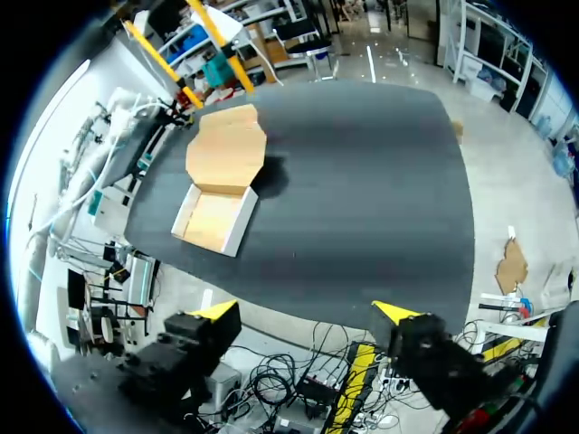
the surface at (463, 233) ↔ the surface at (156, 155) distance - 119.9 centimeters
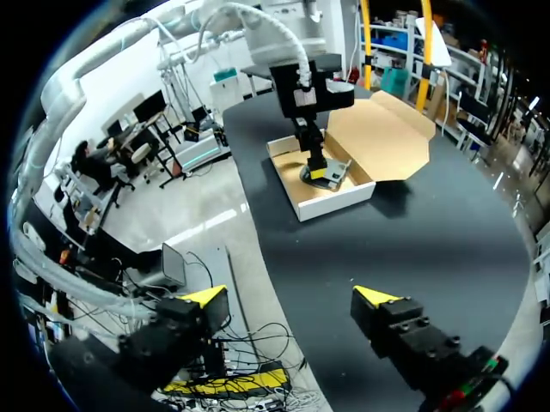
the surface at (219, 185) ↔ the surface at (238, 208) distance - 36.5 centimeters
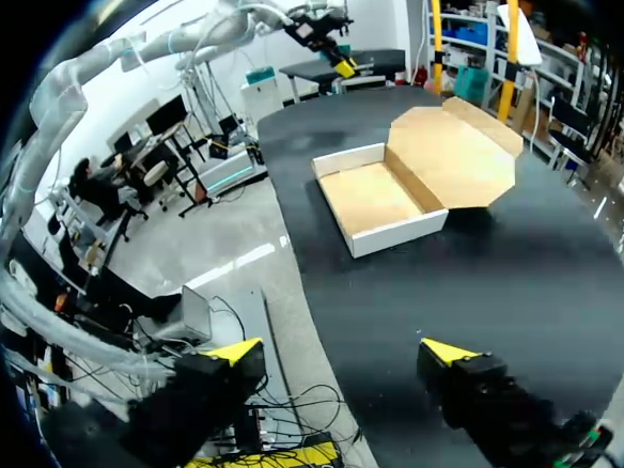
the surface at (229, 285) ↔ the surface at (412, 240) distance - 118.5 centimeters
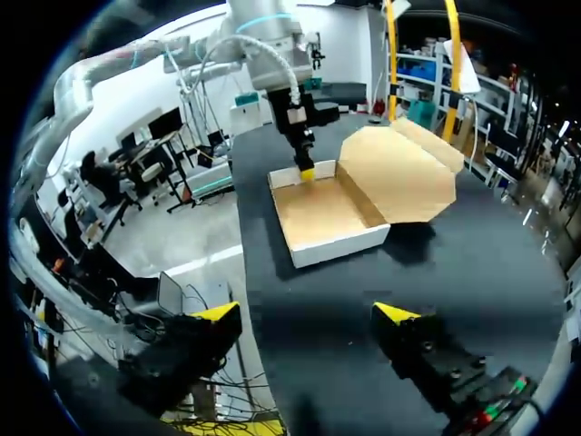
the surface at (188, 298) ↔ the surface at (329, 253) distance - 104.7 centimeters
